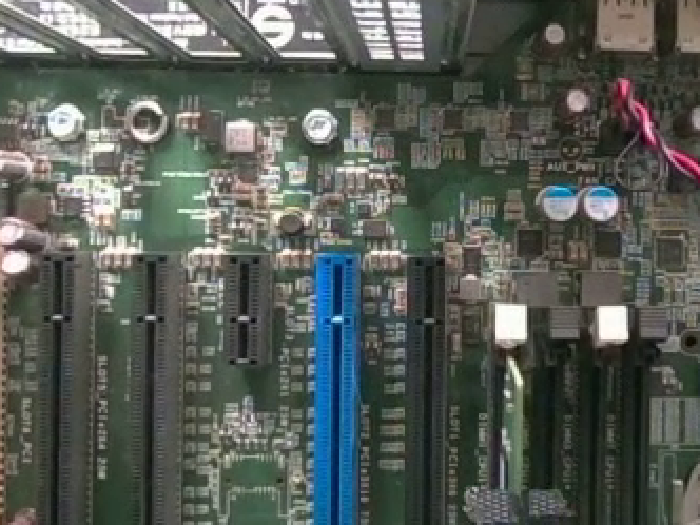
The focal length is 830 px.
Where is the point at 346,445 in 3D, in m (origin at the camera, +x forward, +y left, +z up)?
(0.192, 0.000, -0.041)

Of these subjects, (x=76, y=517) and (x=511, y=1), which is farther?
(x=76, y=517)

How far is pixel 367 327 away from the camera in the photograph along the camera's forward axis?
0.199 metres

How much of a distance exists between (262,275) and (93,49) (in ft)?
0.203

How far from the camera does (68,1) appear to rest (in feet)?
0.484

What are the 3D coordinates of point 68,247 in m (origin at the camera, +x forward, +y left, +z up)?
(0.203, 0.064, 0.004)

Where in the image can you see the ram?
(519,416)

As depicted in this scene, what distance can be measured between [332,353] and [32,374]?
71 mm

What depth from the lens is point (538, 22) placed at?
0.186 meters

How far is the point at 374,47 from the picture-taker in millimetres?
170

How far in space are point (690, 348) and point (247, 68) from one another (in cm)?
12.4

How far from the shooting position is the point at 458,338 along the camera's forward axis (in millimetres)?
196

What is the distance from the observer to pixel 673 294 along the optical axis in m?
0.191

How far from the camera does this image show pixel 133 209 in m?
0.203

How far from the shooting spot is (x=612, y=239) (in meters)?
0.191
